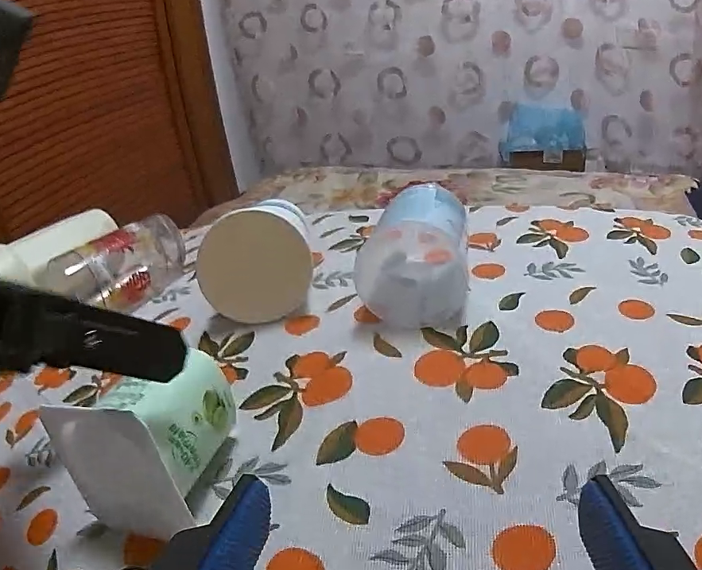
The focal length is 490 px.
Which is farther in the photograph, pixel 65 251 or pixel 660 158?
pixel 660 158

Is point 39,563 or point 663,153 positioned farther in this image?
point 663,153

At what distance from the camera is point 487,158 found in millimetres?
2097

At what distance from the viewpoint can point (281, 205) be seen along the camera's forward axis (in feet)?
1.109

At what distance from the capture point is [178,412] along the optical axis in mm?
171

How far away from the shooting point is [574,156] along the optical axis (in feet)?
5.703

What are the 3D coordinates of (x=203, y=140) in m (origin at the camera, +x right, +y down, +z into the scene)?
(-0.488, -0.477, 1.504)

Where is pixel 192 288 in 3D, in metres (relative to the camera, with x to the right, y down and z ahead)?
(-0.123, 0.000, 0.369)

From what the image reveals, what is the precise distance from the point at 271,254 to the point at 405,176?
1268 mm

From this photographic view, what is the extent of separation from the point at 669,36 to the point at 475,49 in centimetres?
83.1

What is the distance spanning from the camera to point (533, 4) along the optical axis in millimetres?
1708

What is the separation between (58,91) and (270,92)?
1.442 m

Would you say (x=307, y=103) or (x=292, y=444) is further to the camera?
(x=307, y=103)

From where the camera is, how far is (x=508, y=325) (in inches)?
9.62

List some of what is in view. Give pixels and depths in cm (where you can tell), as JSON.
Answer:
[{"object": "blue label", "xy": [426, 210], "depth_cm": 25.9}, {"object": "slatted wooden door", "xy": [54, 29]}, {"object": "patterned curtain", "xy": [475, 13], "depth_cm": 181.1}, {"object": "blue band", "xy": [289, 207]}]

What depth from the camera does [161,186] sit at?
52.49 inches

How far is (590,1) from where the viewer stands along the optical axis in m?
1.602

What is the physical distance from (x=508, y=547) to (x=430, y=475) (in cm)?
4.3
